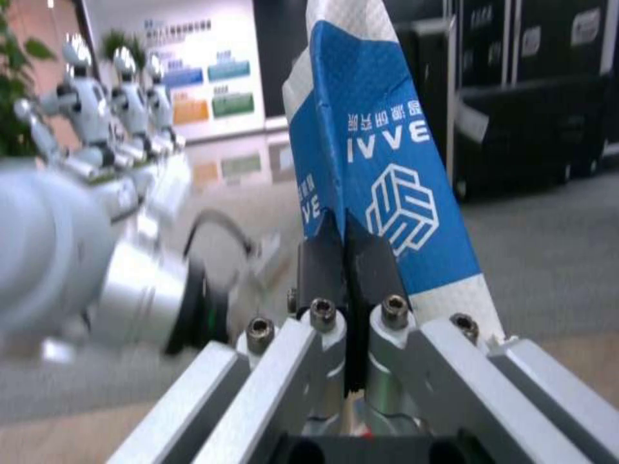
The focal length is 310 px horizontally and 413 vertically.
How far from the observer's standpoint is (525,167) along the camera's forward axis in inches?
67.24

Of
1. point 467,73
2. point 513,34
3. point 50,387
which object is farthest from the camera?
point 467,73

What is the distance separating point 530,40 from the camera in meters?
2.182

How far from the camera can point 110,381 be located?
91.6cm

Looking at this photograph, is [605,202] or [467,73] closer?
[605,202]

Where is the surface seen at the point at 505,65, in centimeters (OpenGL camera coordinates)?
(154.5, 97.4, -243.2)

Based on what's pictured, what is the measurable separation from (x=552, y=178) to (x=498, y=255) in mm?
844

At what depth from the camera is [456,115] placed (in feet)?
5.140

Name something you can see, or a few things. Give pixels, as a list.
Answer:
- crushed blue-white cup (387,162)

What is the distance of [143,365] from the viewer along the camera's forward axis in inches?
37.75

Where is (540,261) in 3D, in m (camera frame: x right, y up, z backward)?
(0.893, -0.087, -1.190)

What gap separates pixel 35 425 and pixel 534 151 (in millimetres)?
2232

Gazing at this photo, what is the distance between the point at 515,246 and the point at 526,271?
197 millimetres

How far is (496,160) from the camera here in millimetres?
1687

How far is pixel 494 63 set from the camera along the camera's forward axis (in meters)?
2.546

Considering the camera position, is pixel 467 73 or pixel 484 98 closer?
pixel 484 98

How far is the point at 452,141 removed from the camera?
1497 mm

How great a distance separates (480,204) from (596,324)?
37.47 inches
